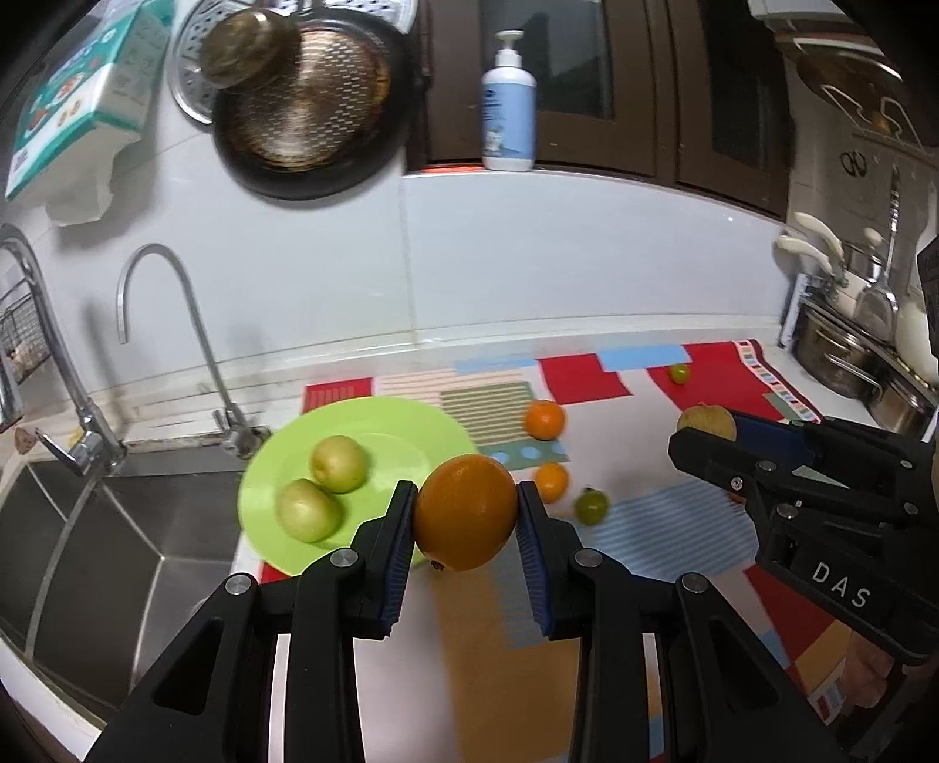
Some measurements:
Query: Does the width of the orange at pixel column 468, row 502 exceed 7 cm? Answer yes or no.
Result: No.
Query: I'm trying to figure out if the orange at pixel column 468, row 502 or the green plate at pixel column 405, row 438 is closer to the camera. Which?
Result: The orange is closest.
